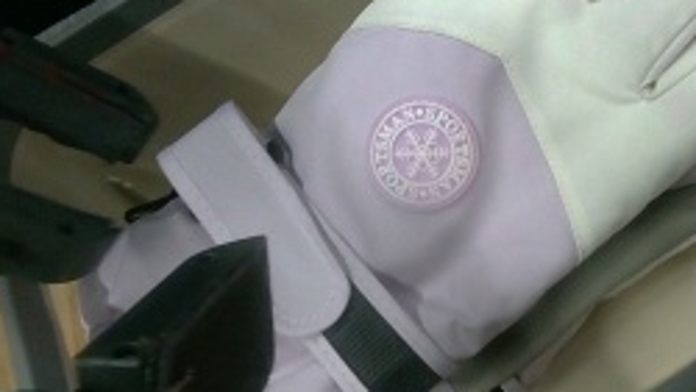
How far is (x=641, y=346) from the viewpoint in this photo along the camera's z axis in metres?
0.188

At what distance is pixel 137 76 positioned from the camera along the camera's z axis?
0.759 ft

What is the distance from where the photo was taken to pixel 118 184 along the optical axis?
0.808 ft

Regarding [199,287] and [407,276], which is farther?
[407,276]

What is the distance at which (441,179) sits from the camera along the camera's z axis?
16.1 centimetres

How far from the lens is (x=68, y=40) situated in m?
0.216

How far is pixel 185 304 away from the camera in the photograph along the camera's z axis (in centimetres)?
7.5

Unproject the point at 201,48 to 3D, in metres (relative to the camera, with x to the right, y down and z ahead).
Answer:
(-0.051, -0.053, 0.234)

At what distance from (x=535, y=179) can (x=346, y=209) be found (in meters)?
0.052

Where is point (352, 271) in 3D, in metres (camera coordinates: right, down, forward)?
(0.002, 0.020, 0.162)

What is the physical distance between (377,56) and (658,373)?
0.134m

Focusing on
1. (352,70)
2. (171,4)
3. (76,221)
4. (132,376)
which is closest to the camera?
(132,376)

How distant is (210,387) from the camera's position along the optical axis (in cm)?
7.6

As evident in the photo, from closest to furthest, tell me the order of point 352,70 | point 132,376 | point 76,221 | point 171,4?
point 132,376 → point 76,221 → point 352,70 → point 171,4

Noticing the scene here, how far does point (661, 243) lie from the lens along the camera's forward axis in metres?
0.173

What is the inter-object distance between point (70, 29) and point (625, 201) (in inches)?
7.19

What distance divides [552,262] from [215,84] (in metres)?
0.151

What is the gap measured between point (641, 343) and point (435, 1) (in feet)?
0.420

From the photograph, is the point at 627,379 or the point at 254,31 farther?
the point at 254,31

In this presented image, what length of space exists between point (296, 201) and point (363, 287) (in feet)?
0.097

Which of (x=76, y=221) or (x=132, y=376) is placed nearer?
(x=132, y=376)

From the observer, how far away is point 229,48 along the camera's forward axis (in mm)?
239

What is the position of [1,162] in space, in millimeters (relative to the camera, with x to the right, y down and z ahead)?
(-107, -10, 210)
